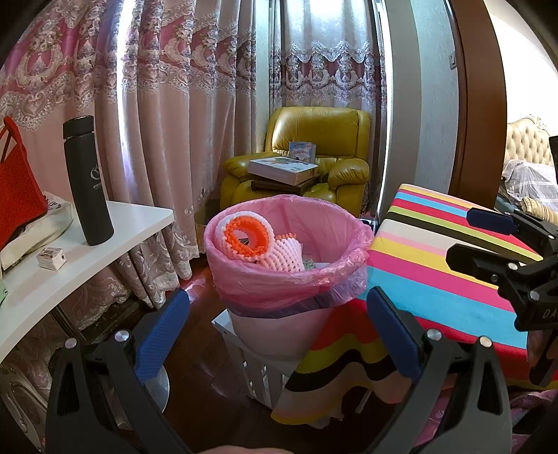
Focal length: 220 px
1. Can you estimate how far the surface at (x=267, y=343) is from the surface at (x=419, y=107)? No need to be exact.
178cm
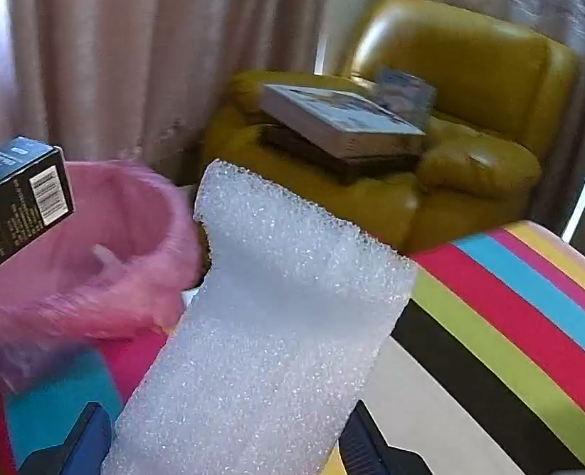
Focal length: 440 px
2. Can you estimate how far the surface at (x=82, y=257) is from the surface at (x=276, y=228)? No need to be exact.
37cm
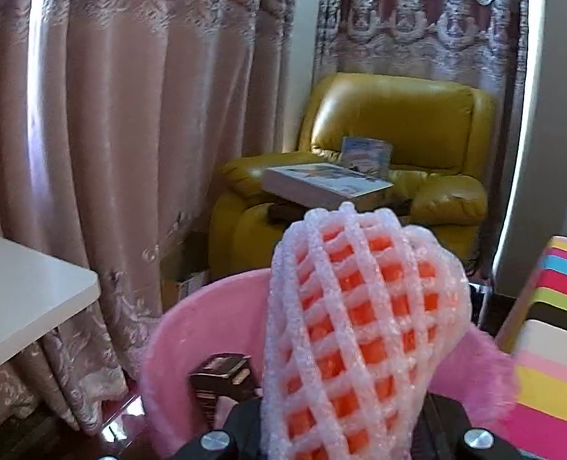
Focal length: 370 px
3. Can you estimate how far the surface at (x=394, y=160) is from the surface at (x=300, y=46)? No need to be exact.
74cm
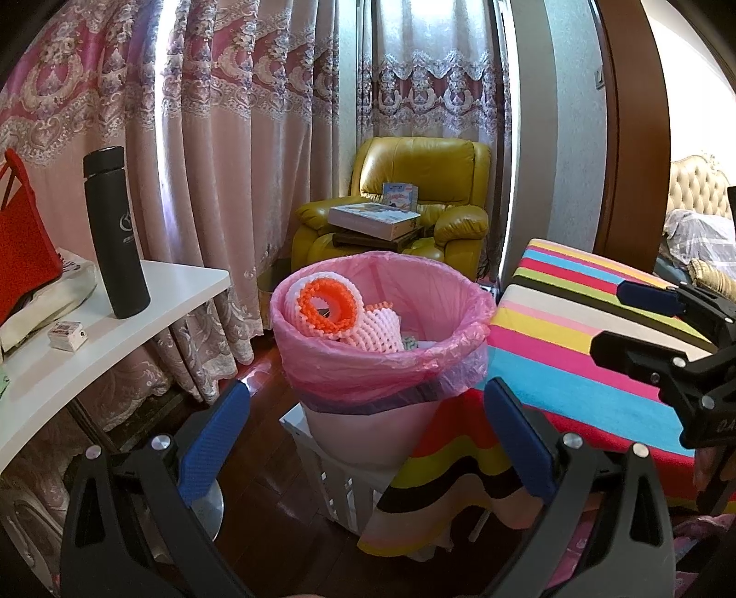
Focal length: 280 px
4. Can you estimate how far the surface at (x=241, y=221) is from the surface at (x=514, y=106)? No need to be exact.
170cm
